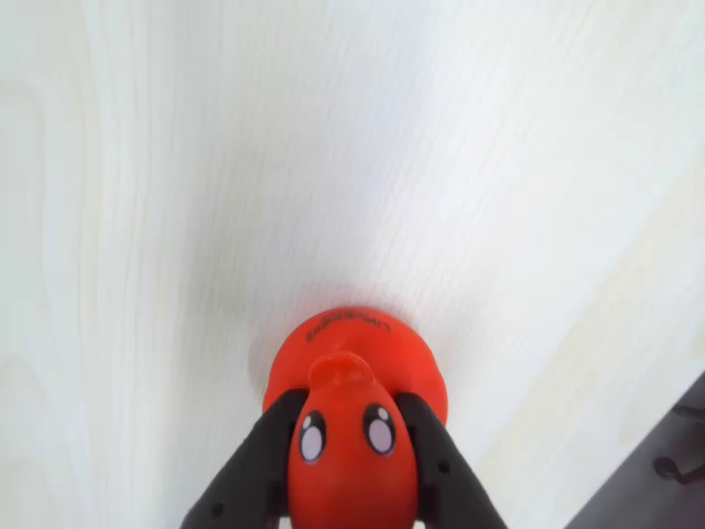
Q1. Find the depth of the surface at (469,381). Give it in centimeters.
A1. about 13.5 centimeters

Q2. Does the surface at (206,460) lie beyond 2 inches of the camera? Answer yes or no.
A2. yes

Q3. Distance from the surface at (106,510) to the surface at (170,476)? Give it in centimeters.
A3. about 2.8 centimeters

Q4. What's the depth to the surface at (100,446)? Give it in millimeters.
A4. about 135 millimeters

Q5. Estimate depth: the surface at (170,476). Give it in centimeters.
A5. about 13.9 centimeters

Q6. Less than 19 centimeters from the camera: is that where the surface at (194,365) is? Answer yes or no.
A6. yes

